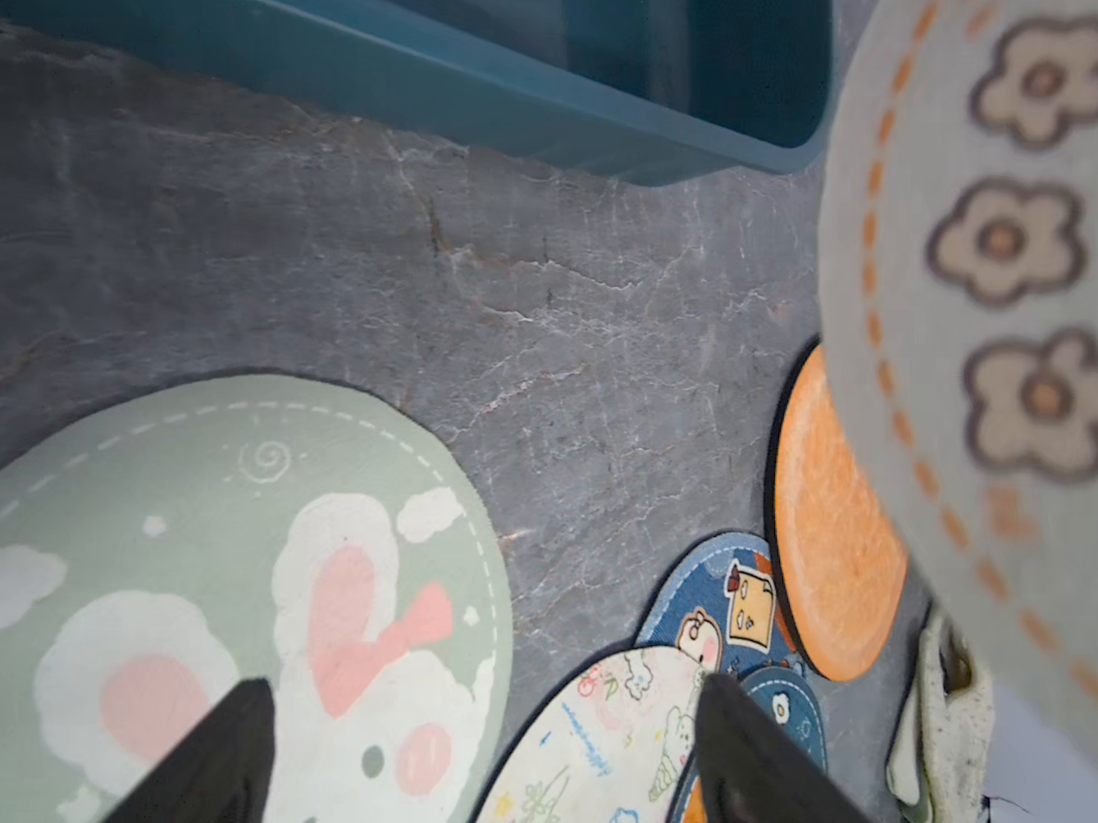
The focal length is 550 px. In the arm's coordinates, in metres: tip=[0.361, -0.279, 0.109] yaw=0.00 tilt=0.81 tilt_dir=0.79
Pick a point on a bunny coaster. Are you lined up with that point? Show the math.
Bunny coaster: pixel (153, 636)
Where the gripper would land, going straight down: (297, 594)
Offset right in the image: about -0.038 m
Offset up in the image: about -0.005 m
Image right, in the arm's axes = (cos(yaw), sin(yaw)) = (cos(0.00), sin(0.00)) = (1.000, 0.000)
Image up, in the arm's axes = (-sin(yaw), cos(yaw)) = (0.000, 1.000)
Move = offset right * image right + offset up * image up = -0.038 * (1.000, 0.000) + (-0.005) * (0.000, 1.000) = (-0.038, -0.005) m
Goal = tip + move = (0.361, -0.279) + (-0.038, -0.005) = (0.323, -0.284) m
Distance to move = sqrt((-0.038)^2 + (-0.005)^2) = 0.038 m
Lined up (within 0.02 m)? 0.038 >= 0.02, so no
